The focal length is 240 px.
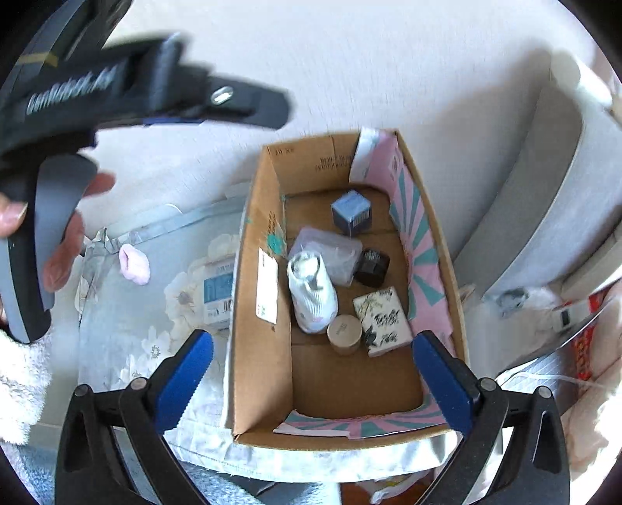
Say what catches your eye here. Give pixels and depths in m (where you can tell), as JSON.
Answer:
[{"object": "blue-and-white printed packet", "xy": [218, 295], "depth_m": 0.268}, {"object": "patterned tile-like packet", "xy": [382, 320], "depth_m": 0.220}, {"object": "cardboard box", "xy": [261, 295], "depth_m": 0.203}, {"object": "clear plastic case", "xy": [330, 253]}, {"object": "beige jar", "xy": [345, 335], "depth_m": 0.213}, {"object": "rolled white sock", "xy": [311, 292], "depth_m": 0.208}]

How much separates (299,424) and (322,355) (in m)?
0.08

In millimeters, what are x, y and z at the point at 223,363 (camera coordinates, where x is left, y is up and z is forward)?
(104, -120, 254)

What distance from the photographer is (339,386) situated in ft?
0.69

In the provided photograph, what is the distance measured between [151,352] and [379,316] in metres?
0.31

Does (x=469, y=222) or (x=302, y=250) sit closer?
(x=302, y=250)

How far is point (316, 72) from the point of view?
7.75 inches

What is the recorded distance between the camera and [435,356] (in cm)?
8.2

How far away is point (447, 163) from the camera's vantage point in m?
0.29

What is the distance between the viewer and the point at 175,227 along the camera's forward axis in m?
0.38

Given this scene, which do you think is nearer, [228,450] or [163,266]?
[228,450]

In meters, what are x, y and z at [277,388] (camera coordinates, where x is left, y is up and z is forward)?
(0.029, -0.110, 0.188)

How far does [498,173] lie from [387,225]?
244mm

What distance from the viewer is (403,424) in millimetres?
141

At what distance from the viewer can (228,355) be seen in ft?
0.51

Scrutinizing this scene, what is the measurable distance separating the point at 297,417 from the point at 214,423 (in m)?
0.12

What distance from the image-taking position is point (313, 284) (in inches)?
8.49

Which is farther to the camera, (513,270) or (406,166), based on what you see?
(513,270)
